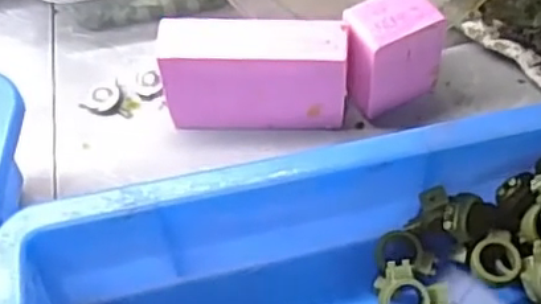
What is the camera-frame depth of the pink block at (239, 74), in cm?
46.5
